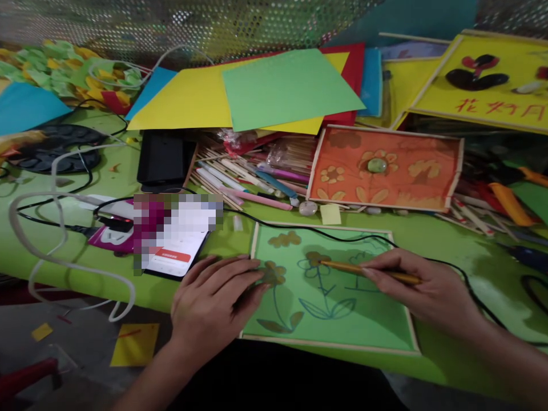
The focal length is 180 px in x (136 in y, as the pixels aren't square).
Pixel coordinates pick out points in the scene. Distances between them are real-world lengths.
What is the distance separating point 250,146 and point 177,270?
27.4cm

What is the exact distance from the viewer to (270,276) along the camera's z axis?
0.787 ft

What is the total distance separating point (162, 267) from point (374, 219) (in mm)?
322

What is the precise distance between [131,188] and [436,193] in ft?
1.61

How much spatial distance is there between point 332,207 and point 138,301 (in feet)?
1.03

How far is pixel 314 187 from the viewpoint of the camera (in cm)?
29.0

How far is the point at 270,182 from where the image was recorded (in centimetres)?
29.8

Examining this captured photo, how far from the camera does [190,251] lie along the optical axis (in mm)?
241

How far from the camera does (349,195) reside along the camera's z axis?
29.2cm

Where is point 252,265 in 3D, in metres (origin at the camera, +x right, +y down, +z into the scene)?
(-0.027, 0.102, 0.228)

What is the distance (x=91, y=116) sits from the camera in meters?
0.38

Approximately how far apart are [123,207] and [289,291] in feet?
0.81

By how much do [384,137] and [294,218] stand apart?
20.2 centimetres

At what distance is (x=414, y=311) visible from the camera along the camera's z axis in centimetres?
19.0

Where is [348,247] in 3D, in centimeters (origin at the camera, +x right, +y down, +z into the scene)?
(10.6, 7.9, 26.7)

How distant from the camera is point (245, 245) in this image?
0.851 feet

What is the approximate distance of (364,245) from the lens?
272 millimetres

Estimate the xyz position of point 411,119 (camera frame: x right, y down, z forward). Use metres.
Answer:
(0.221, -0.184, 0.309)
